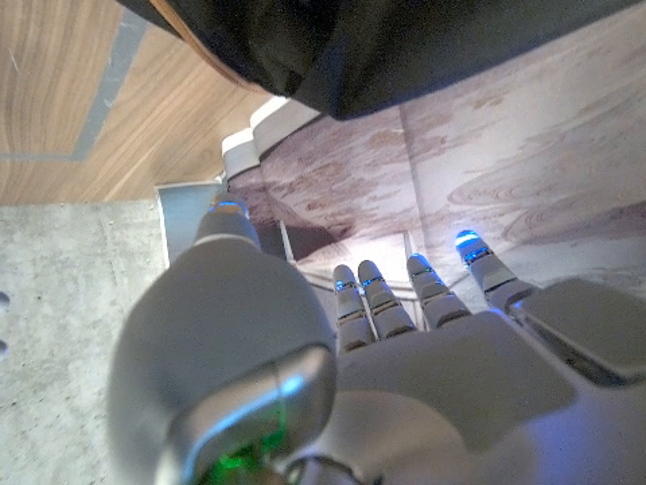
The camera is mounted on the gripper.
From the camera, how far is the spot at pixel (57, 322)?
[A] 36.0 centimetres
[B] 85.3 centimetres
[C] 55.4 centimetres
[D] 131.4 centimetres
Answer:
C
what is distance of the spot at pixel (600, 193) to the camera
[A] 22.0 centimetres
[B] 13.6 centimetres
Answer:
A
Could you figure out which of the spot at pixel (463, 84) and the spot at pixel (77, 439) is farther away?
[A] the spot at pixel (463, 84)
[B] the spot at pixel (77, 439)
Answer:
B
